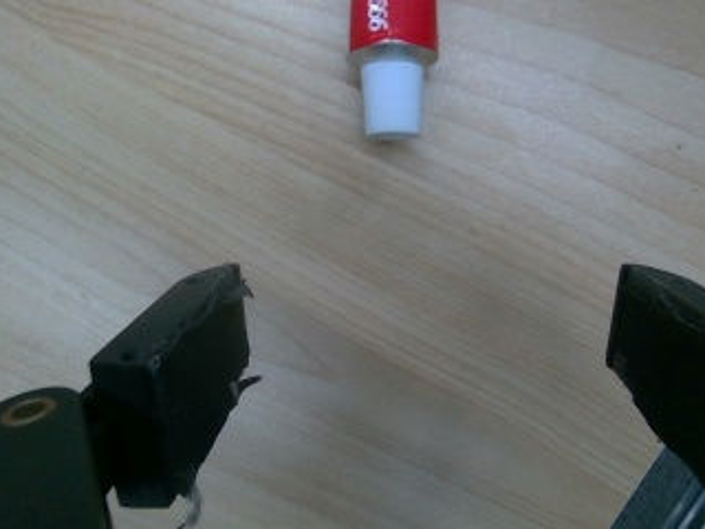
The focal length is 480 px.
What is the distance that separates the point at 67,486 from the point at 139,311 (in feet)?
0.299

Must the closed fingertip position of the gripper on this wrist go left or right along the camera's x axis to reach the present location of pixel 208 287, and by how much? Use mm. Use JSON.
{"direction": "left", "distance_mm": 43}

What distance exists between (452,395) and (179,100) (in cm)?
11.0

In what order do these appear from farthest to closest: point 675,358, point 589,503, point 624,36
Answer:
point 589,503 > point 624,36 > point 675,358

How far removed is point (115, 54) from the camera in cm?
12.7

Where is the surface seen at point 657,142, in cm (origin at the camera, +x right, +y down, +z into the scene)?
(8.2, -3.3, 12.2)

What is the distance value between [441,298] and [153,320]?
0.080m

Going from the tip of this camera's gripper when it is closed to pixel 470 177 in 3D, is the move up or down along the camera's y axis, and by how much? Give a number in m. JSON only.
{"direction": "up", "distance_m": 0.030}

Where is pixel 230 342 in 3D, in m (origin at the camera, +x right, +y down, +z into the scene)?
(-0.022, 0.014, 0.089)

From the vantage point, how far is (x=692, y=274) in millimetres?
128

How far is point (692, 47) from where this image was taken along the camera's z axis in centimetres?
11.8

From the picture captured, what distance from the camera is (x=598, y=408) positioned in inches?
5.38

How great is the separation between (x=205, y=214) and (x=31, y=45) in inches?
2.35

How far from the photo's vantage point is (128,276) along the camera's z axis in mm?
137

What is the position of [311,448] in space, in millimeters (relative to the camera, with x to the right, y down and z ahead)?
(-12, 55, 143)

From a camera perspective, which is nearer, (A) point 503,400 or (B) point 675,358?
(B) point 675,358

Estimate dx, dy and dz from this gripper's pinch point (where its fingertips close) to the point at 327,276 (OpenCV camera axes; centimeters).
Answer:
(-2.4, -0.3, 2.3)

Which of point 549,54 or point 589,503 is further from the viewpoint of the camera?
point 589,503

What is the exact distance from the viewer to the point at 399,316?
135 mm

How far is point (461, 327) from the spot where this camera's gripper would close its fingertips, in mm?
29

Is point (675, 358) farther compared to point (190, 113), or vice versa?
point (190, 113)

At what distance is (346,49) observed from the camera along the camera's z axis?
0.123 m

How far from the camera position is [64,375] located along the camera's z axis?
0.470 ft

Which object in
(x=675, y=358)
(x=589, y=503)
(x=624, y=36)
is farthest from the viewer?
(x=589, y=503)

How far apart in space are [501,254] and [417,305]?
2.7 centimetres

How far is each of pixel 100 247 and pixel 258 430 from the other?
0.223ft

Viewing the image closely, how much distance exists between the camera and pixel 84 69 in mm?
128
